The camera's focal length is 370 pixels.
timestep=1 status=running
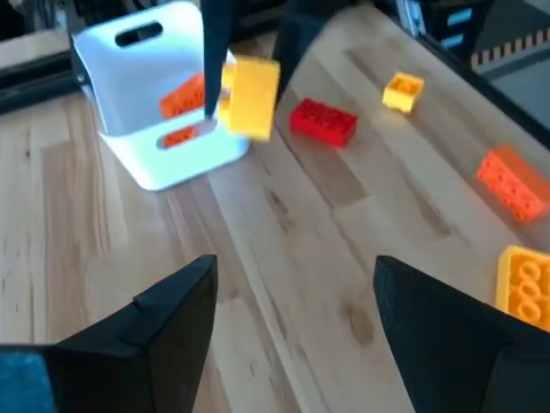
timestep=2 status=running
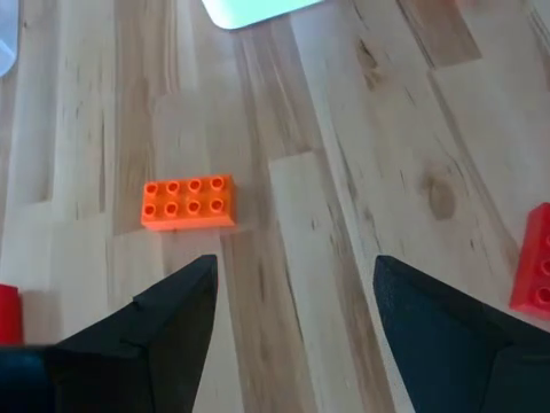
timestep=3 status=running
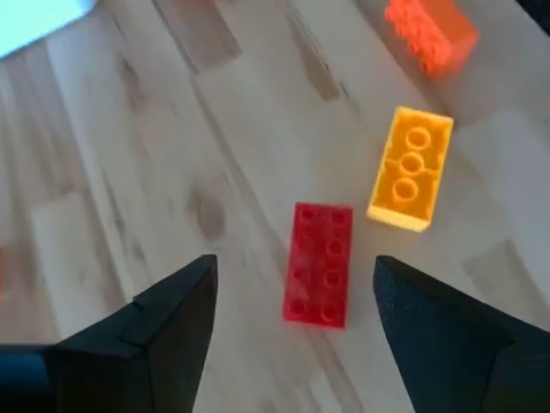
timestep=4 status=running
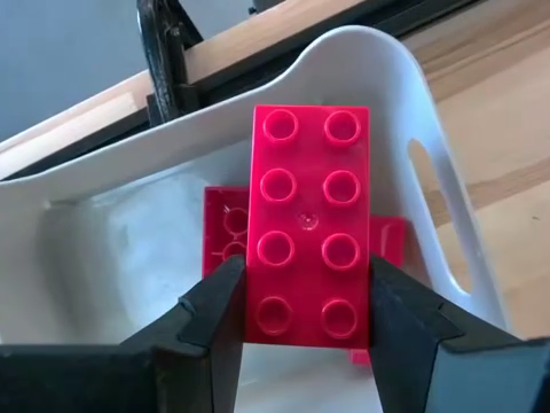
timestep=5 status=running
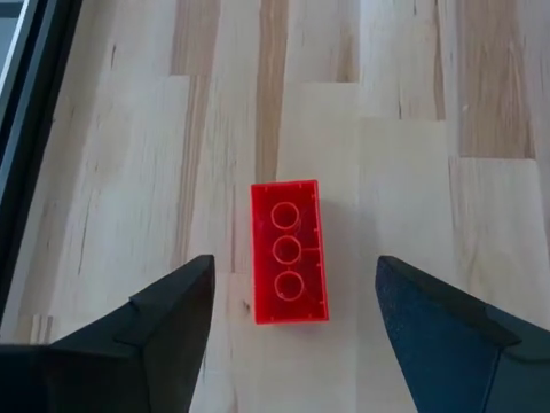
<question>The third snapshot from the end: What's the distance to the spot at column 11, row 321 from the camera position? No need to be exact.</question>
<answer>Estimated at 22 cm.</answer>
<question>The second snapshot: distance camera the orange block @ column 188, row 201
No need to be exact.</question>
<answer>Estimated at 26 cm.</answer>
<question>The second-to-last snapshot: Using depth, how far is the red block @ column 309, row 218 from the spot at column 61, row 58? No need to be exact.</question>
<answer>Somewhere around 134 cm.</answer>
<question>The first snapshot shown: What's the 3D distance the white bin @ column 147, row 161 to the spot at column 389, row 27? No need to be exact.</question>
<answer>The distance is about 38 cm.</answer>
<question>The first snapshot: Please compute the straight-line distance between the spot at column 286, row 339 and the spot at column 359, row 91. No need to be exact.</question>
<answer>~30 cm</answer>
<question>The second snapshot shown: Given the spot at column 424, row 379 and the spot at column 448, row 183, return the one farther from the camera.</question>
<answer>I think the spot at column 448, row 183.</answer>
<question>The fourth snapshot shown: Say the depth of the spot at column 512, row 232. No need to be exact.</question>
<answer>About 19 cm from the camera.</answer>
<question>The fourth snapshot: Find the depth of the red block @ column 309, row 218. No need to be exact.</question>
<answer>About 10 cm.</answer>
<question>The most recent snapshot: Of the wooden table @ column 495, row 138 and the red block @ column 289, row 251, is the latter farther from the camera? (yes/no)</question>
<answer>No</answer>
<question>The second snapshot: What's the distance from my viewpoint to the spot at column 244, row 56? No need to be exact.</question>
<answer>Roughly 32 cm.</answer>
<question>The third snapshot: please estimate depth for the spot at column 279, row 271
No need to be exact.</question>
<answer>Roughly 22 cm from the viewpoint.</answer>
